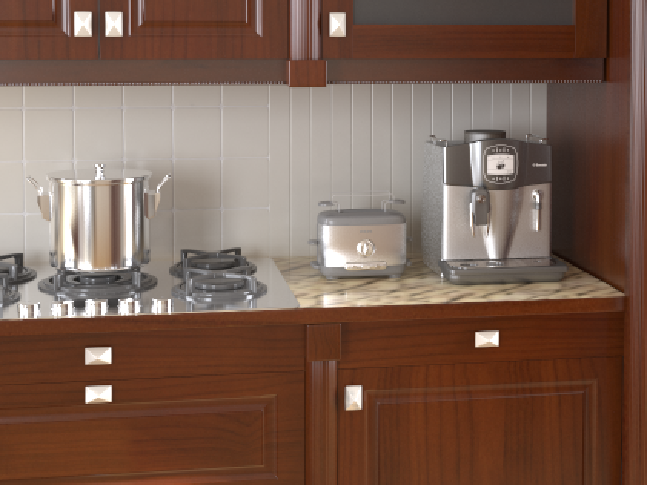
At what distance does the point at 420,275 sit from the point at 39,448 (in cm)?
91

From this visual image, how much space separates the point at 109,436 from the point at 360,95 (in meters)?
1.06

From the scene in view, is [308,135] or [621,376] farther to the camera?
[308,135]

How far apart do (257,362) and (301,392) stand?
112 mm

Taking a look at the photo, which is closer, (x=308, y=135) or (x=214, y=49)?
(x=214, y=49)

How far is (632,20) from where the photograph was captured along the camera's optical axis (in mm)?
2755

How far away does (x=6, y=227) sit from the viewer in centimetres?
327

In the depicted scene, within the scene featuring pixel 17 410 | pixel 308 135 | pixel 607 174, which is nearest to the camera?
pixel 17 410

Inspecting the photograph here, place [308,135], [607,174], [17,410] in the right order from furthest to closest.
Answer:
[308,135] → [607,174] → [17,410]

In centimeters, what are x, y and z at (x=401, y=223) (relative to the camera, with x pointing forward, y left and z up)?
(306, -18, 4)

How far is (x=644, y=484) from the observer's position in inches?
114

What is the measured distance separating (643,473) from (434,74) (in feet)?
3.13

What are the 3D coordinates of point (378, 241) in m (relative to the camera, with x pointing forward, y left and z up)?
(3.04, -0.12, 0.00)

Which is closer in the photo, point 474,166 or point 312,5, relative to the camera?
point 312,5

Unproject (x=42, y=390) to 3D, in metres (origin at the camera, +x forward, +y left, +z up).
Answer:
(2.76, 0.55, -0.29)

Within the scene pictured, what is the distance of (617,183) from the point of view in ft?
9.60

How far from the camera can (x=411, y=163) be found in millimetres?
3383

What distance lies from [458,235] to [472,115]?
452 mm

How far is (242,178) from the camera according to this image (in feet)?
10.9

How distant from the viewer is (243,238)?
11.0 ft

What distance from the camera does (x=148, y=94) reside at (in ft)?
10.7

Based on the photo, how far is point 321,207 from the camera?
133 inches

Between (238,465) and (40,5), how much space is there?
1.02m
